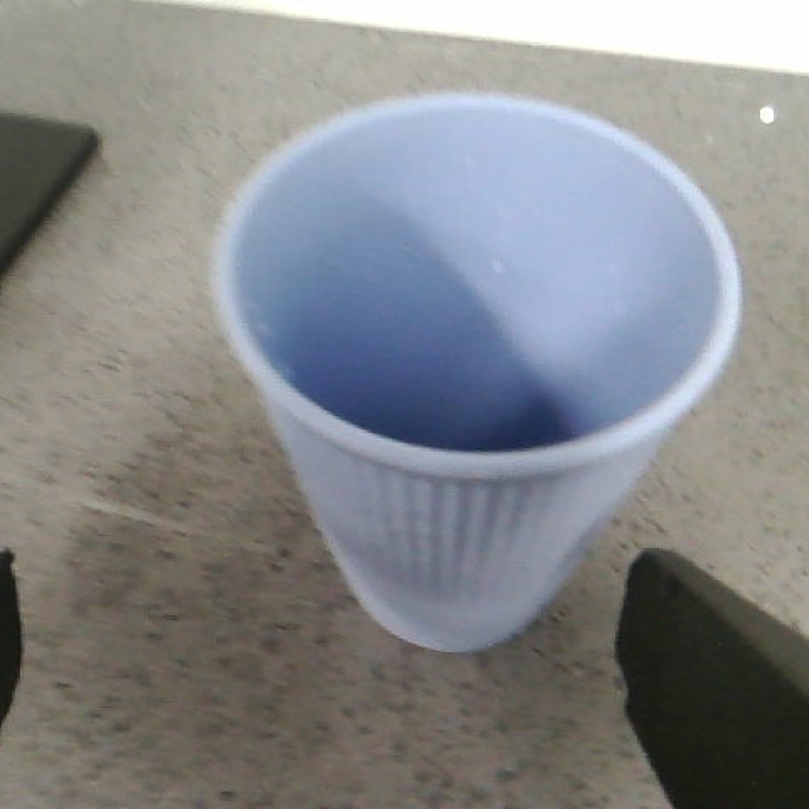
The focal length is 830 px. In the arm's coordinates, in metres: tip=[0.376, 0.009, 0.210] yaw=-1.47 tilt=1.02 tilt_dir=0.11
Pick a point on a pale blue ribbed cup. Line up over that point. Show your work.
Pale blue ribbed cup: at (479, 290)
Spot straight below the gripper: (351, 774)
Gap right in the image ≈ 0.030 m
Gap up in the image ≈ 0.078 m
Image right, in the arm's axes = (cos(yaw), sin(yaw)) = (cos(-1.47), sin(-1.47)) = (0.101, -0.995)
Image up, in the arm's axes = (-sin(yaw), cos(yaw)) = (0.995, 0.101)
Move = gap right * image right + gap up * image up = 0.030 * (0.101, -0.995) + 0.078 * (0.995, 0.101) = (0.081, -0.022) m
Target = tip + move = (0.376, 0.009) + (0.081, -0.022) = (0.457, -0.013) m
Length of the move = sqrt(0.081^2 + (-0.022)^2) = 0.084 m
Lined up to begin with (within 0.02 m)? 0.084 >= 0.02, so no
